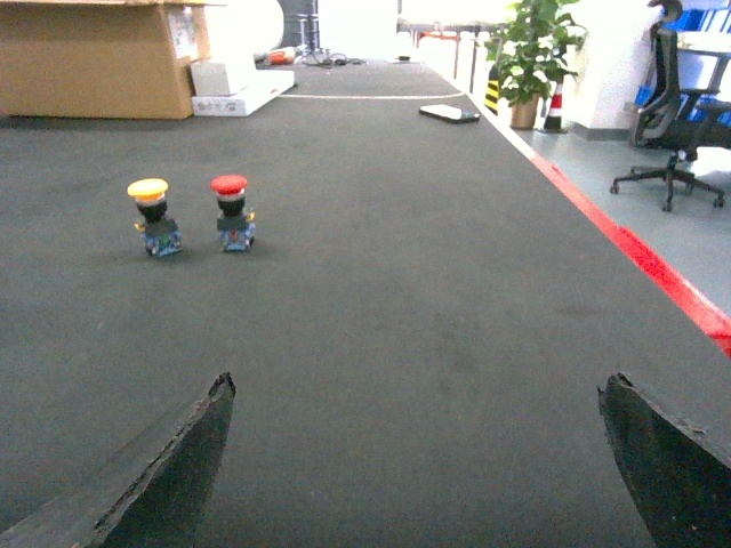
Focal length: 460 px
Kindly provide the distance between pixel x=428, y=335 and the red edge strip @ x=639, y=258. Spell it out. thirty centimetres
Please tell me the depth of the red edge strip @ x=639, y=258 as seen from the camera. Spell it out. fifty-three centimetres
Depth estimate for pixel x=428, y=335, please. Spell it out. thirty-nine centimetres
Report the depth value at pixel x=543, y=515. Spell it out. twenty-seven centimetres
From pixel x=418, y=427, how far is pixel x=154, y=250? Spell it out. thirty-five centimetres
